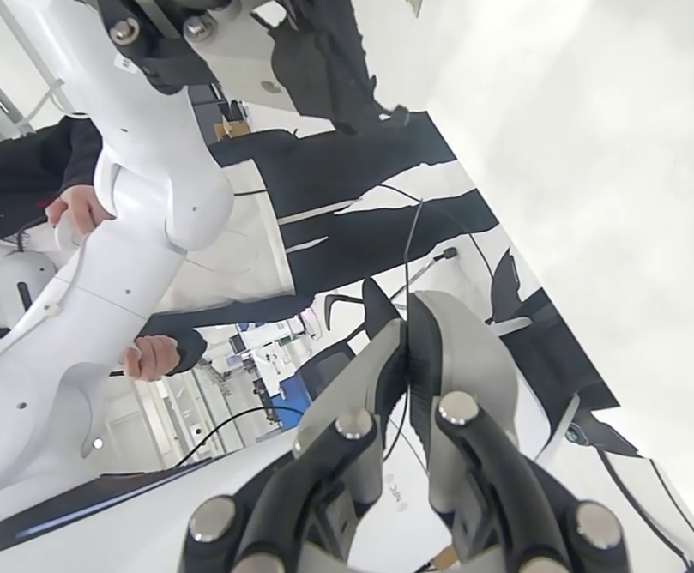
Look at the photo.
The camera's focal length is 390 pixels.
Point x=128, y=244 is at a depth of forty-five centimetres.
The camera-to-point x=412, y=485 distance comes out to thirty-seven centimetres.
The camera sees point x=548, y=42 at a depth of thirty-three centimetres.
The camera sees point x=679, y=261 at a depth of twenty-seven centimetres.
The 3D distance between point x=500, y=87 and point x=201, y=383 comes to four hundred eighty-four centimetres.
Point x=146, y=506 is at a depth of thirty-five centimetres.
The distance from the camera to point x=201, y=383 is four hundred sixty-eight centimetres.
